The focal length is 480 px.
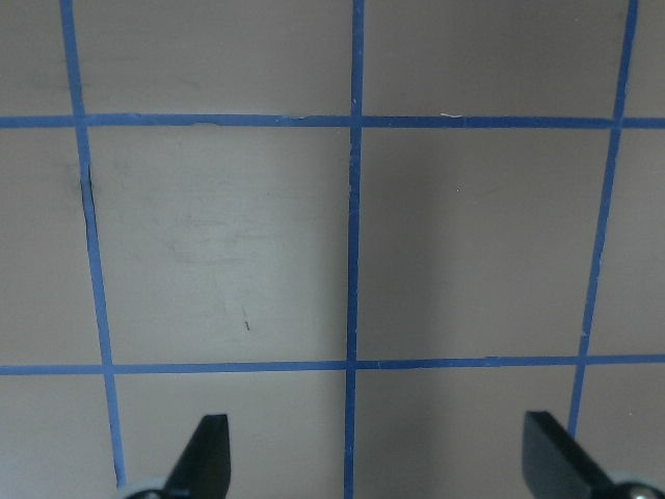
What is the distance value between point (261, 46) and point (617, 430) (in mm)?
536

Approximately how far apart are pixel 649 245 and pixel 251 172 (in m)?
0.392

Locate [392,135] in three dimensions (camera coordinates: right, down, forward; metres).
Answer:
(0.049, -0.102, 0.433)

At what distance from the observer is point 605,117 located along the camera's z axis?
439 millimetres

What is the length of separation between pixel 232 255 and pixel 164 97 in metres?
0.151

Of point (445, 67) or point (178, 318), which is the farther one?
point (178, 318)

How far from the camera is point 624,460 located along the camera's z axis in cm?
53.2

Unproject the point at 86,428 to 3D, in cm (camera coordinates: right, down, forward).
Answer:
(-25.6, 18.4, 48.9)

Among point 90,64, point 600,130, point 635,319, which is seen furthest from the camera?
point 635,319

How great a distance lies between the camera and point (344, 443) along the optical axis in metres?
0.508

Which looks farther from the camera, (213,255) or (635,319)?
(635,319)

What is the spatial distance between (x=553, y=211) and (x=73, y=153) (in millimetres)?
442

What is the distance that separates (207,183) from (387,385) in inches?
10.54

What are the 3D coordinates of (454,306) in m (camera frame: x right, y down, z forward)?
(0.116, 0.057, 0.477)

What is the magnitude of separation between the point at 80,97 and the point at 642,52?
49.5cm

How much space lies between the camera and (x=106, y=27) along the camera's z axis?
0.399 metres

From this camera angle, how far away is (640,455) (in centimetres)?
53.2

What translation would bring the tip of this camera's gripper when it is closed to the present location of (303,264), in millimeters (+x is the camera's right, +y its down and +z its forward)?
(-44, -43, 298)

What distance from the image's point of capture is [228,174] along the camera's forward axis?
434 millimetres

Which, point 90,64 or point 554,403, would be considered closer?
point 90,64

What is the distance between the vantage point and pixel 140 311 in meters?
0.461

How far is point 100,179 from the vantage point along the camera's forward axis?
0.429m

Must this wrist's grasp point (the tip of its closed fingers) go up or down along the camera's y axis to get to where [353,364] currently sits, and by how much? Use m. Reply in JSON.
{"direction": "down", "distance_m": 0.058}

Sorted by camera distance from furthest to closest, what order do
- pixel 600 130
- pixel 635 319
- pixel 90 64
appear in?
1. pixel 635 319
2. pixel 600 130
3. pixel 90 64

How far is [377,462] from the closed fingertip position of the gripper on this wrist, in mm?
396

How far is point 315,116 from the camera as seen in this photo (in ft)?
1.396

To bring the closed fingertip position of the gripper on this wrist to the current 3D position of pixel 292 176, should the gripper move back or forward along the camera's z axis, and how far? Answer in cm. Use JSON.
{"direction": "forward", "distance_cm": 27.7}
